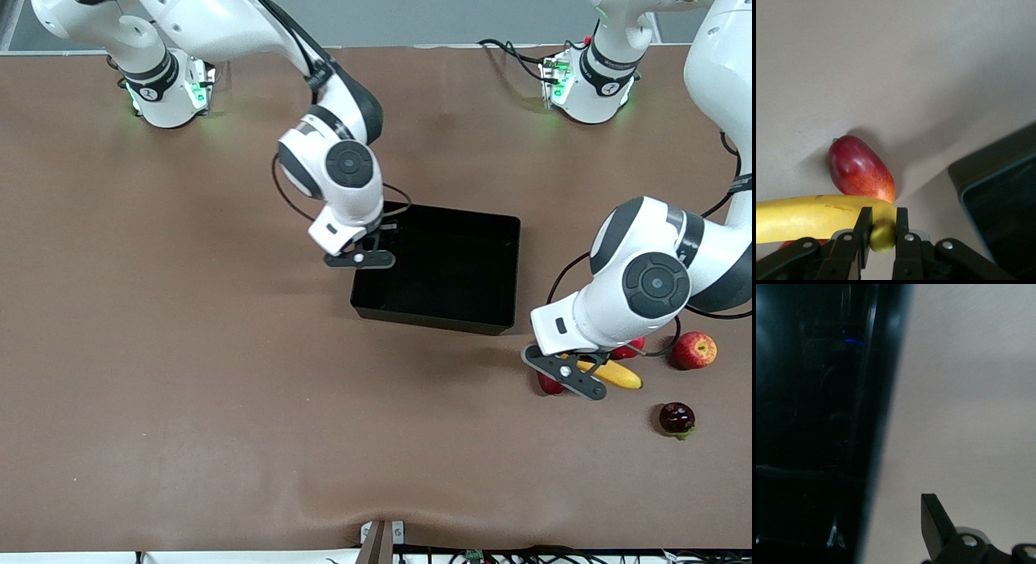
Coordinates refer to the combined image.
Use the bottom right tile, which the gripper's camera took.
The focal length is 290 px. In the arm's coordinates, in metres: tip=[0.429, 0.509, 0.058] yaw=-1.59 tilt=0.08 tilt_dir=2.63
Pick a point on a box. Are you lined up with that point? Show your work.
Box: at (765, 402)
Going straight down, the gripper lands at: (843, 460)
Offset right in the image ~ -0.055 m
Offset up in the image ~ 0.046 m
Image right, in the arm's axes = (cos(yaw), sin(yaw)) = (cos(-1.59), sin(-1.59)) = (-0.019, -1.000)
Image up, in the arm's axes = (-sin(yaw), cos(yaw)) = (1.000, -0.019)
Move = offset right * image right + offset up * image up = -0.055 * (-0.019, -1.000) + 0.046 * (1.000, -0.019) = (0.047, 0.054) m
Target = tip + move = (0.429, 0.509) + (0.047, 0.054) = (0.476, 0.563) m
Length of the move = sqrt(0.047**2 + 0.054**2) = 0.072 m
Lined up (within 0.02 m)? 0.072 >= 0.02, so no
